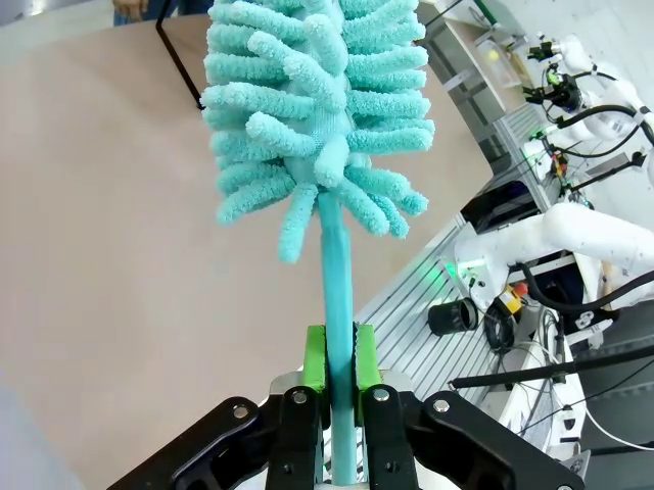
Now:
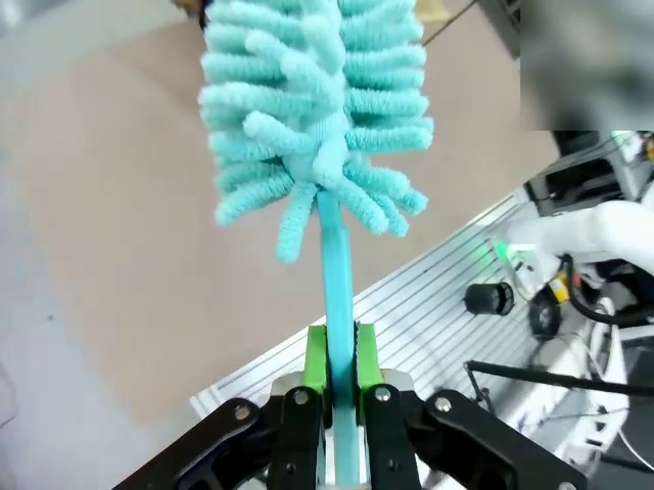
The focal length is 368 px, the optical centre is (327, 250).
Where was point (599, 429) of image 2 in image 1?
[569, 426]
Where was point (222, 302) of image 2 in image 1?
[200, 344]
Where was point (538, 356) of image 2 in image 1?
[502, 368]
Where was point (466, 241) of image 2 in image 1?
[419, 265]
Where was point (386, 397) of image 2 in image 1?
on the gripper
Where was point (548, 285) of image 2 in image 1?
[498, 299]
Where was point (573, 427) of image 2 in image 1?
[550, 427]
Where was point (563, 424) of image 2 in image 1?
[542, 425]
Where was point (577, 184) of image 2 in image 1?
[488, 211]
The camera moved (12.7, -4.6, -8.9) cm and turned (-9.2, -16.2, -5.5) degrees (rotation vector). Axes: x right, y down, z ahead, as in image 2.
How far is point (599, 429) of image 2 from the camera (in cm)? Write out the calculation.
Same point in image 1: (569, 426)
Lens distortion: too large to triangulate
Estimated depth ≈ 91.0 cm
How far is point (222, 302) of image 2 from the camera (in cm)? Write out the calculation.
Same point in image 1: (200, 344)
Lens distortion: too large to triangulate
Estimated depth ≈ 55.3 cm
